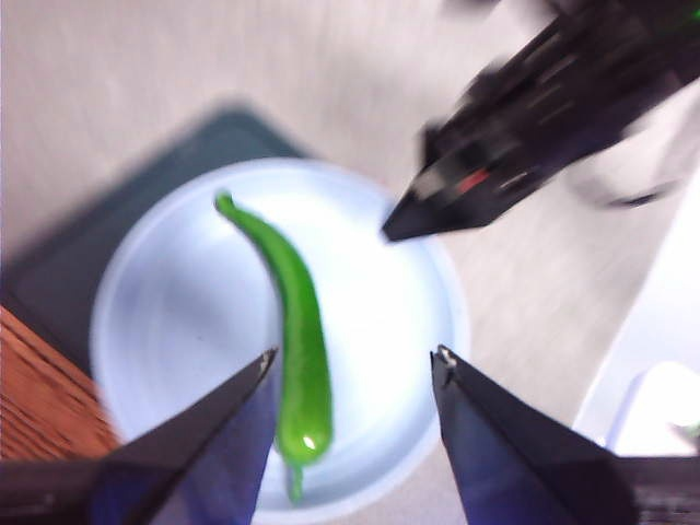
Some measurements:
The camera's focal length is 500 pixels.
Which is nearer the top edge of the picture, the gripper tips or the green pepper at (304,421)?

the gripper tips

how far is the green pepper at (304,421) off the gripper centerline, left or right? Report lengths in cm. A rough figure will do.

3 cm left

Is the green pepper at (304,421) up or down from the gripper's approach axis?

down

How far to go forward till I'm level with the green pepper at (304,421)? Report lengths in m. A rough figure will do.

0.10 m

